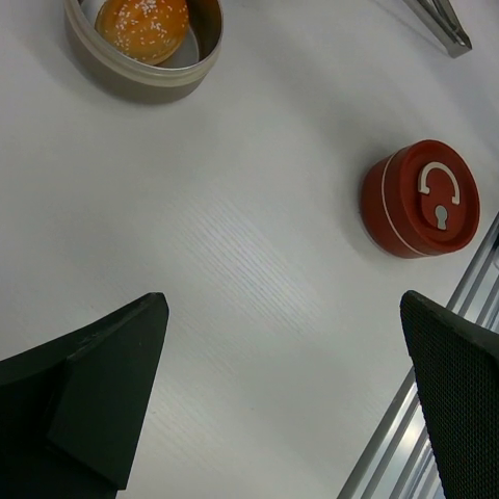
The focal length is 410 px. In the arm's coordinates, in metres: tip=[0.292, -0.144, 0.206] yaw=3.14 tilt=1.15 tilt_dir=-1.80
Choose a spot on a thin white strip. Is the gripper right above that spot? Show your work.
Thin white strip: at (393, 228)
Spot straight below the gripper: (171, 324)
Error right in the picture ~ 0.200 m
Error up in the picture ~ 0.094 m
Picture right, in the arm's axes = (cos(yaw), sin(yaw)) = (cos(3.14), sin(3.14)) = (-1.000, 0.002)
Picture up, in the arm's axes = (-sin(yaw), cos(yaw)) = (-0.002, -1.000)
Move = error right * picture right + error up * picture up = 0.200 * (-1.000, 0.002) + 0.094 * (-0.002, -1.000) = (-0.200, -0.094) m
Goal = tip + move = (0.292, -0.144) + (-0.200, -0.094) = (0.092, -0.238) m
Length of the move = sqrt((-0.200)**2 + (-0.094)**2) = 0.221 m
Lined up (within 0.02 m)? 0.221 >= 0.02, so no
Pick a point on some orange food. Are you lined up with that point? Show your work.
Orange food: at (146, 30)
Spot straight below the gripper: (171, 324)
Error right in the picture ~ -0.043 m
Error up in the picture ~ 0.208 m
Picture right, in the arm's axes = (cos(yaw), sin(yaw)) = (cos(3.14), sin(3.14)) = (-1.000, 0.002)
Picture up, in the arm's axes = (-sin(yaw), cos(yaw)) = (-0.002, -1.000)
Move = error right * picture right + error up * picture up = -0.043 * (-1.000, 0.002) + 0.208 * (-0.002, -1.000) = (0.043, -0.208) m
Goal = tip + move = (0.292, -0.144) + (0.043, -0.208) = (0.335, -0.352) m
Length of the move = sqrt(0.043**2 + (-0.208)**2) = 0.212 m
Lined up (within 0.02 m)? 0.212 >= 0.02, so no
